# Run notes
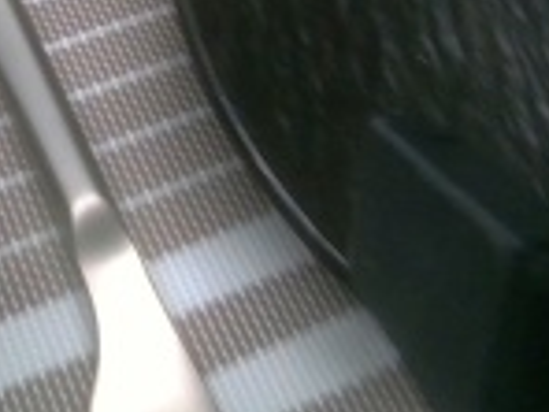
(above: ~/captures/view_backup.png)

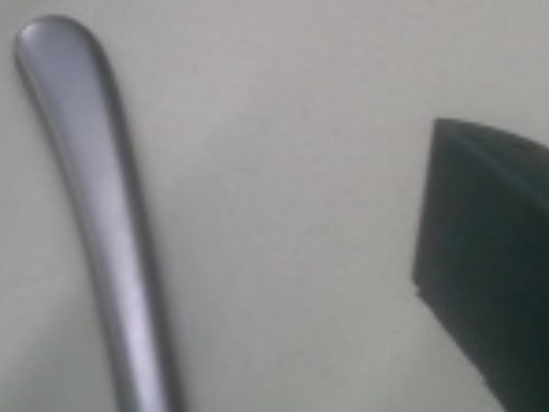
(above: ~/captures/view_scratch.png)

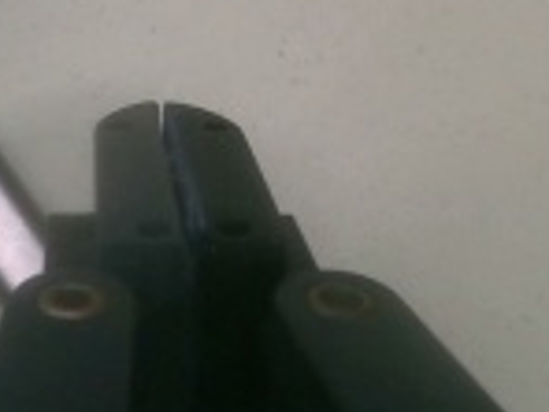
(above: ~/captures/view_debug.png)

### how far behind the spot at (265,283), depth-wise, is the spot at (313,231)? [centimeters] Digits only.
4.2

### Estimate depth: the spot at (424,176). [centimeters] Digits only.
12.8

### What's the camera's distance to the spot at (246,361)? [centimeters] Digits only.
8.1

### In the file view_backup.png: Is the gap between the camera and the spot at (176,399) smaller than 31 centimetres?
yep

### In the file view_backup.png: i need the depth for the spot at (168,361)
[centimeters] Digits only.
14.5

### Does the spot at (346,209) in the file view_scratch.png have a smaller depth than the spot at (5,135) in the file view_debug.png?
nope

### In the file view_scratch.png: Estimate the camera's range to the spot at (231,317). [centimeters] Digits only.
15.3

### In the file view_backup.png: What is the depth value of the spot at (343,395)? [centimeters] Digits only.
15.3

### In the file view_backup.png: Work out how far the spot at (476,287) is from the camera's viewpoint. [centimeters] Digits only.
8.4

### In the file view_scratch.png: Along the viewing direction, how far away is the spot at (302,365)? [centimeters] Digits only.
15.2

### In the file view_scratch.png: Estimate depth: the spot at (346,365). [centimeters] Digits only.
15.3

